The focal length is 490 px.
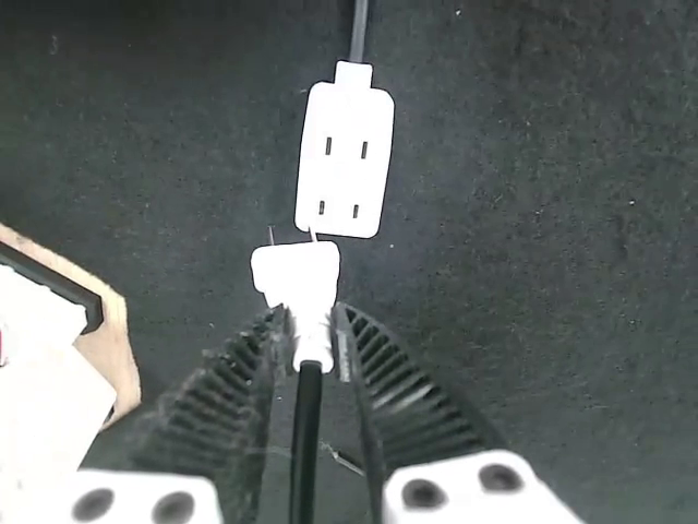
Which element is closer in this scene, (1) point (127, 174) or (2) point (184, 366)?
(1) point (127, 174)

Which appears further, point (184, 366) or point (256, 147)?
point (184, 366)

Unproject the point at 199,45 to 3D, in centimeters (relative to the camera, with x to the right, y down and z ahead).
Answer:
(-4.7, -6.8, 16.1)

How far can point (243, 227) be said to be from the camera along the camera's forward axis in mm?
189

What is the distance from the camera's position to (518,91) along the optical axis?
0.561 ft

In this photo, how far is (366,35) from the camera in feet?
0.53

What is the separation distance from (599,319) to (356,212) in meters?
0.12

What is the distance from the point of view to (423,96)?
170 mm

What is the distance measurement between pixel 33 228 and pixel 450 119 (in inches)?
6.26

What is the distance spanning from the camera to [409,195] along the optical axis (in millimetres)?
186

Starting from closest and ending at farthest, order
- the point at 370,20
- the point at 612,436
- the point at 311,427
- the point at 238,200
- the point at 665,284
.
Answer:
the point at 311,427 < the point at 370,20 < the point at 238,200 < the point at 665,284 < the point at 612,436

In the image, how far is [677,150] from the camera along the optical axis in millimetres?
182

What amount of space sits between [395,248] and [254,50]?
0.09 meters

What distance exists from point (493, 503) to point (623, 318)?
0.17 meters

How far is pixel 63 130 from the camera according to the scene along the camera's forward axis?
171mm

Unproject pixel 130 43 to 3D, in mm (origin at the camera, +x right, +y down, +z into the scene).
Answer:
(-68, -68, 160)

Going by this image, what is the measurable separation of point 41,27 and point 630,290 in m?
0.24

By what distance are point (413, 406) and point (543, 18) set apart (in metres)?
0.14

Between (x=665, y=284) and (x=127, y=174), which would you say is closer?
(x=127, y=174)

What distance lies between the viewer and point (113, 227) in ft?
0.61

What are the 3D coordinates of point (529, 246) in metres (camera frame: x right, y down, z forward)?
(0.074, -0.004, 0.197)

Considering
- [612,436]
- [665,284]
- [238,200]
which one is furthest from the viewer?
[612,436]

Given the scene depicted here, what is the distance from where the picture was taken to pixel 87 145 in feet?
0.57
